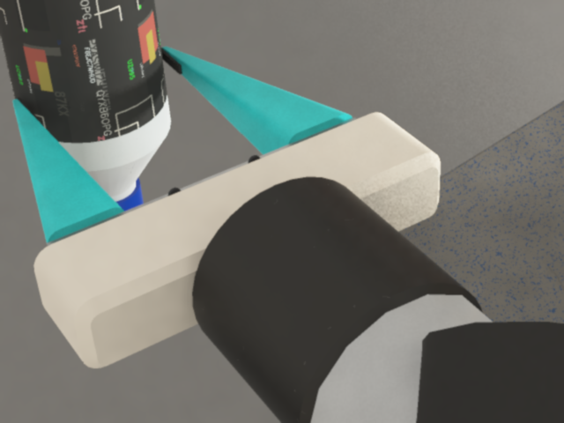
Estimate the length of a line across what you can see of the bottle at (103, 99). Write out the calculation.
Physical size ≈ 6.0 cm
Opposite edges: (30, 110), (166, 91)
Size in pixels = √((166 - 30)² + (110 - 91)²) = 137 px
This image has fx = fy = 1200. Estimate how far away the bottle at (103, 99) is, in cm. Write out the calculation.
Depth = focal length · physical size / size in pixels = 1200 · 6.0 / 137 = 52.6 cm
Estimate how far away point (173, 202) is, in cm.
42.7
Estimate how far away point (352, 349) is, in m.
0.35
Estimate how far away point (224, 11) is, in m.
1.97
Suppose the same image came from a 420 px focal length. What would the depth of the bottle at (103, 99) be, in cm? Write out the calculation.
Depth = focal length · physical size / size in pixels = 420 · 6.0 / 137 = 18.4 cm
